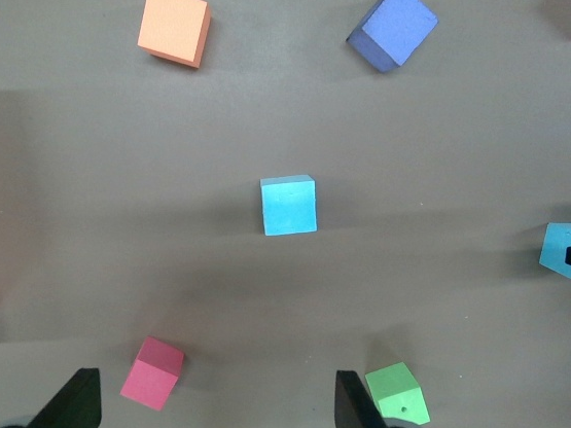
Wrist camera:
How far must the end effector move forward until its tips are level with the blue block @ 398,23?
about 271mm

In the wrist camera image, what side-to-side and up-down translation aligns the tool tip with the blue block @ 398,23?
170mm right / 253mm up

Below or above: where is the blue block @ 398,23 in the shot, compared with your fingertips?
above

